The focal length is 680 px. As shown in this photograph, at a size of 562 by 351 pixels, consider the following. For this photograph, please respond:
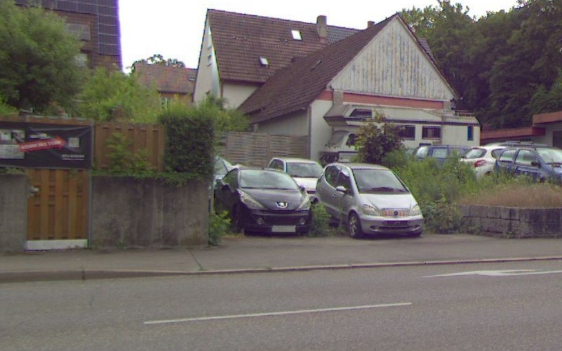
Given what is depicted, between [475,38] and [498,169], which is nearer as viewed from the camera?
[498,169]

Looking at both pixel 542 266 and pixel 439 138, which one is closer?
pixel 542 266

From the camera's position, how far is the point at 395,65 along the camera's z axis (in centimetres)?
3247

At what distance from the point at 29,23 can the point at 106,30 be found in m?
24.4

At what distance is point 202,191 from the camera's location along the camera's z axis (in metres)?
13.5

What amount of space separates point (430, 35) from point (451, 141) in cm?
4378

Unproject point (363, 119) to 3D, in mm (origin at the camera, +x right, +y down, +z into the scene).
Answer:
(3494, -2271, 28657)

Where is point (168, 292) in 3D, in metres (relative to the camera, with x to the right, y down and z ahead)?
(-1.25, 1.30, 8.40)

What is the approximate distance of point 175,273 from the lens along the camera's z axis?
988 cm

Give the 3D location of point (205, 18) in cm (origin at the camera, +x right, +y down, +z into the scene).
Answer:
(-521, -1110, 5248)

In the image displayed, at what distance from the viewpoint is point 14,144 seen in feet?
41.5

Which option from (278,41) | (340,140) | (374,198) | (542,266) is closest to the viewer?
(542,266)

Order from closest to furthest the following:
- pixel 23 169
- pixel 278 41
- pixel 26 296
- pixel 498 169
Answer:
pixel 26 296 → pixel 23 169 → pixel 498 169 → pixel 278 41

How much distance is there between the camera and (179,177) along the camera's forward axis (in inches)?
520

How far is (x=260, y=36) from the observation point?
2047 inches

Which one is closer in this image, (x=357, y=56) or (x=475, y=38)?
(x=357, y=56)

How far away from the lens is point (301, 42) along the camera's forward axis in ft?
174

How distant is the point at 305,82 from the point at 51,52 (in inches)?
557

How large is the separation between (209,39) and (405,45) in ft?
69.4

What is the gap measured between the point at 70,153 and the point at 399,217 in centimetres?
687

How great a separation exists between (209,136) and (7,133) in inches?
128

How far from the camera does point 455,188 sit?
18.7m

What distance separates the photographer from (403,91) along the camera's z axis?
32.6 m
